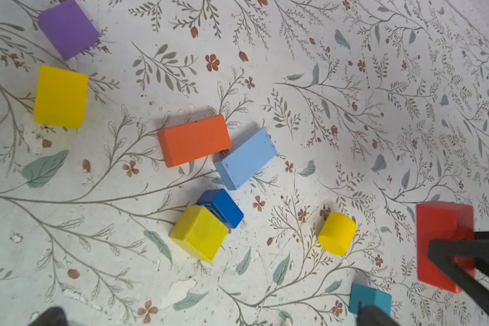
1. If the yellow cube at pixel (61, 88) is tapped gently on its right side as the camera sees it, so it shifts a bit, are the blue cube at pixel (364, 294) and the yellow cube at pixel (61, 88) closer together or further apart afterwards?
Further apart.
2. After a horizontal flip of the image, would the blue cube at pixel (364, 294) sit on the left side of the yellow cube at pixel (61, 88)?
Yes.
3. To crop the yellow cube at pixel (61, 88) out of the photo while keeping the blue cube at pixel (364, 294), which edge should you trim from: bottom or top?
Top.
